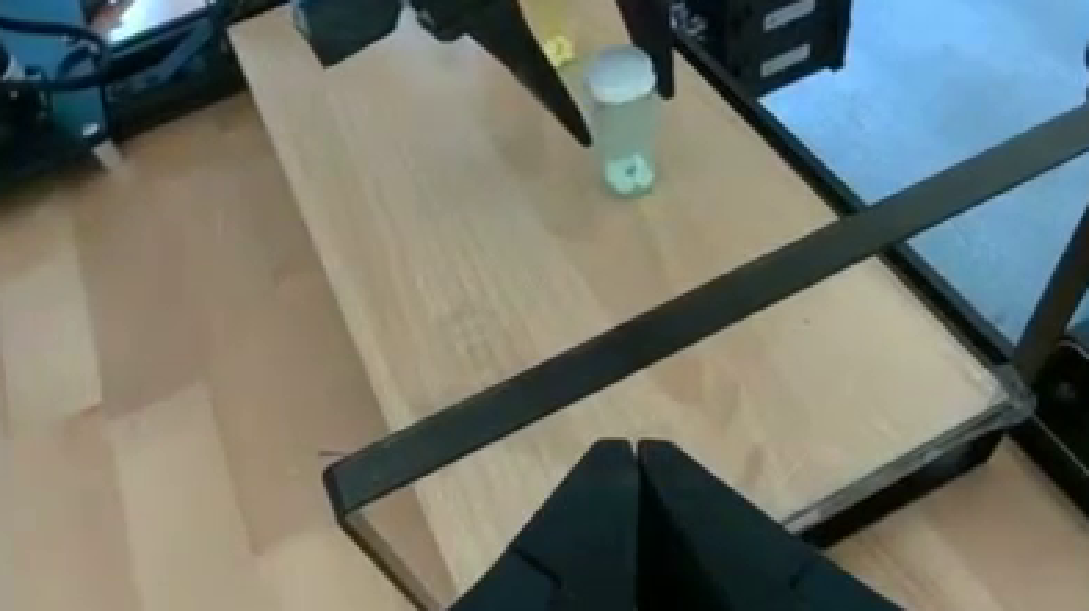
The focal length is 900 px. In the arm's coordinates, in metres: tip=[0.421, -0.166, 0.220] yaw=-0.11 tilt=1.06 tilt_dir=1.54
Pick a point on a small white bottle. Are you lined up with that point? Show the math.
Small white bottle: at (620, 70)
Going straight down, the gripper lands: below the picture
Gap right in the picture ~ 0.001 m
Gap up in the picture ~ 0.241 m
Picture right, in the arm's axes = (cos(yaw), sin(yaw)) = (cos(-0.11), sin(-0.11)) = (0.994, -0.110)
Picture up, in the arm's axes = (-sin(yaw), cos(yaw)) = (0.110, 0.994)
Move = gap right * picture right + gap up * picture up = 0.001 * (0.994, -0.110) + 0.241 * (0.110, 0.994) = (0.028, 0.239) m
Target = tip + move = (0.421, -0.166) + (0.028, 0.239) = (0.449, 0.073) m
Length of the move = sqrt(0.028**2 + 0.239**2) = 0.241 m
Lined up (within 0.02 m)? 0.241 >= 0.02, so no
